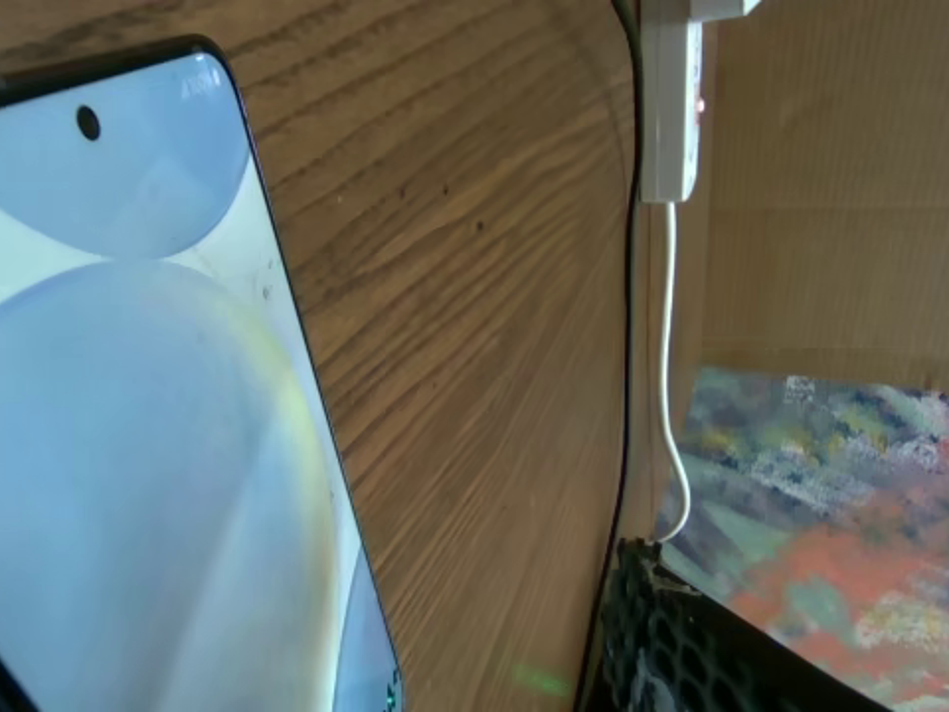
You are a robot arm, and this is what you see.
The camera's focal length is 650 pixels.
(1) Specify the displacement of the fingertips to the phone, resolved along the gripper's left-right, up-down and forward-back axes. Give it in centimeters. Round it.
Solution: 4 cm to the left, 3 cm up, 1 cm back
